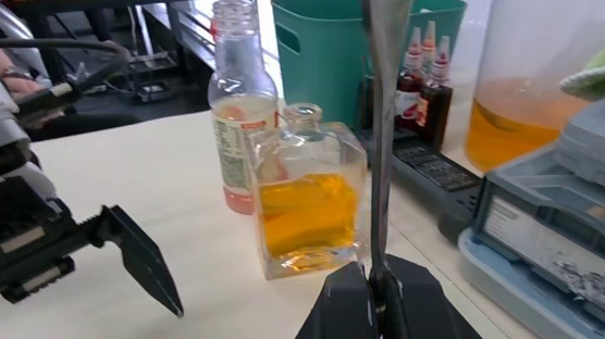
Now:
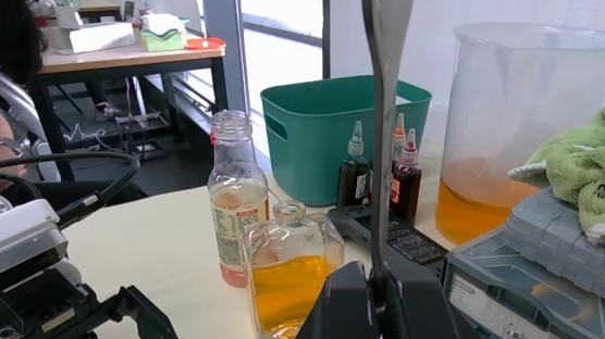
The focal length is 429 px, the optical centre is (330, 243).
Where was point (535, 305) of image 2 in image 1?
[597, 228]
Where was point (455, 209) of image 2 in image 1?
[488, 137]
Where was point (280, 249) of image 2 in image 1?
[290, 160]
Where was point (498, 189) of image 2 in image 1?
[544, 106]
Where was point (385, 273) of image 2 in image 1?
on the gripper
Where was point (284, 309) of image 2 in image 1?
[295, 236]
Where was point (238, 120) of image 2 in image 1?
[243, 8]
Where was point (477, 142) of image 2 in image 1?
[522, 49]
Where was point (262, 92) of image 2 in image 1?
out of view
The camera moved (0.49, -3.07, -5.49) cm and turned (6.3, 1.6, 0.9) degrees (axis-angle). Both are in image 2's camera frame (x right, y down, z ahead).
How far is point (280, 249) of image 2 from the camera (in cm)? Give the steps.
Same point in image 1: (290, 160)
Lens distortion: small
Corrected for the turn = (290, 160) rotated by (-6.3, -1.6, -0.9) degrees = (278, 209)
Shift in y = 209 - 249 = -40 px
Pixels from centre = 209 - 243 = -34 px
Depth = (focal length * move down - pixels from centre * move ahead) / shift = (429 * (-3.07) - (-34) * (-5.49)) / (-40) = (-1317.03 - 186.66) / (-40) = -1503.69 / (-40) = 37.6 cm
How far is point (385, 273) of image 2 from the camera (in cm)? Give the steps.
Same point in image 1: it moves with the camera, so can't triangulate
Depth by eye ~ 8.3 cm
